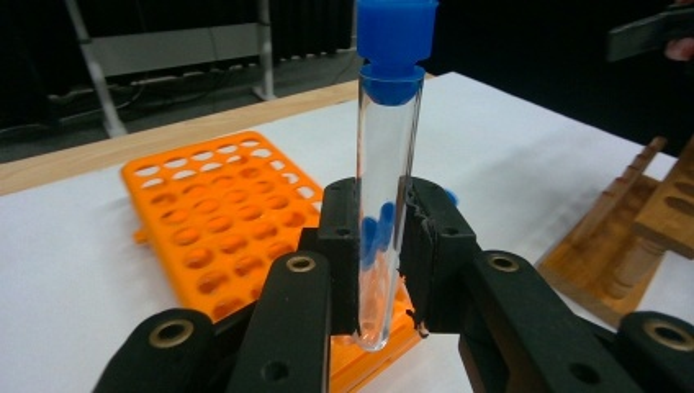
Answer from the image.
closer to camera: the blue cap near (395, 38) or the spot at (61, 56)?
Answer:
the blue cap near (395, 38)
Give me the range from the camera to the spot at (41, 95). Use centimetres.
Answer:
130.3 centimetres
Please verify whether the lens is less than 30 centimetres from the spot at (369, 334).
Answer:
yes
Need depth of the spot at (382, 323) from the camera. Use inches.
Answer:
4.1 inches
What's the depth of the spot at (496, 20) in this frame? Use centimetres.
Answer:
107.6 centimetres
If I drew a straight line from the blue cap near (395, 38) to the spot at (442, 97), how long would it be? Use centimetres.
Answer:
56.0 centimetres
